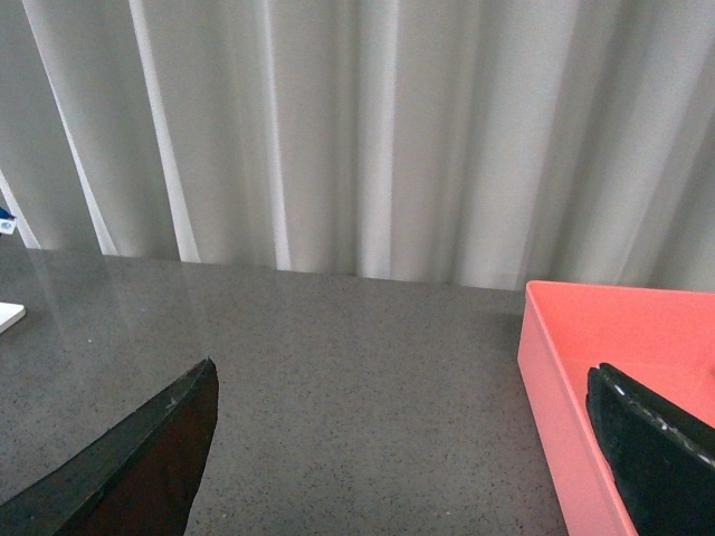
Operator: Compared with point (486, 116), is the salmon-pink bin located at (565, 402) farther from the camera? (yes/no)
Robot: no
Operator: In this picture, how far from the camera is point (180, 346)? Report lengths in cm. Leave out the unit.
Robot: 55.8
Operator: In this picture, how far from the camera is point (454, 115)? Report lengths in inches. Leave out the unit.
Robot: 23.6
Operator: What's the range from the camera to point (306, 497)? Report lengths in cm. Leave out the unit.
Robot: 38.4
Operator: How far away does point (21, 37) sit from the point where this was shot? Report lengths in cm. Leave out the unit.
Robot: 61.2
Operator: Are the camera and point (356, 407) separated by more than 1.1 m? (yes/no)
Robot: no
